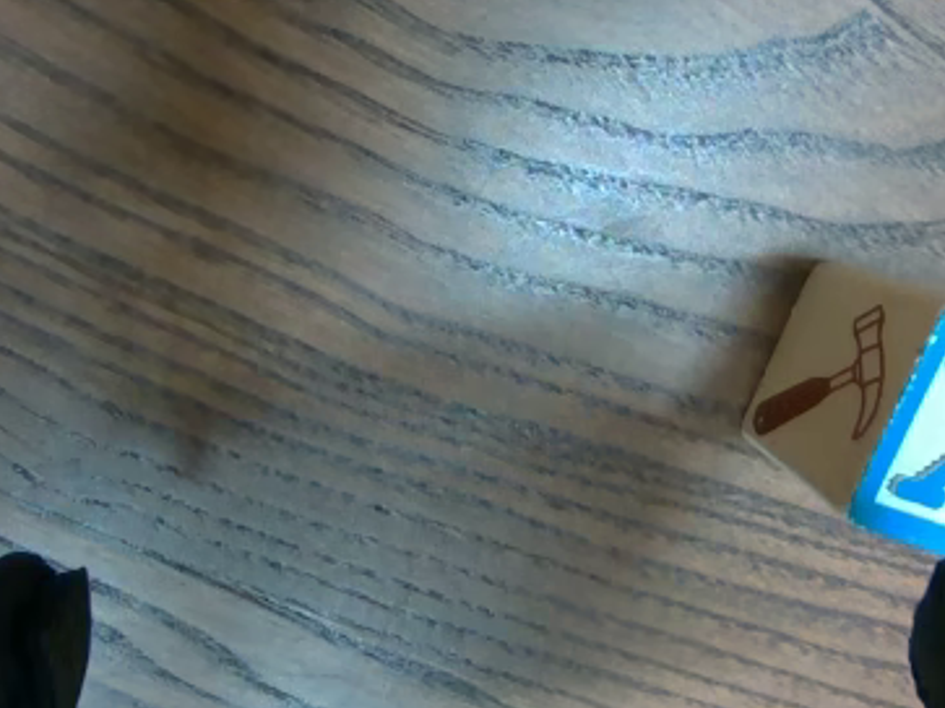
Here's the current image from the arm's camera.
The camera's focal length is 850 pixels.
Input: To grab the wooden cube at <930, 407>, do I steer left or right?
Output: right
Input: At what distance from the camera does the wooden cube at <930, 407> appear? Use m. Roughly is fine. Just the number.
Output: 0.10
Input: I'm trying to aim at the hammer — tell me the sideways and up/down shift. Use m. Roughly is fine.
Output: right: 0.05 and up: 0.00
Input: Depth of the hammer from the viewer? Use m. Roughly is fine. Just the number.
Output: 0.12
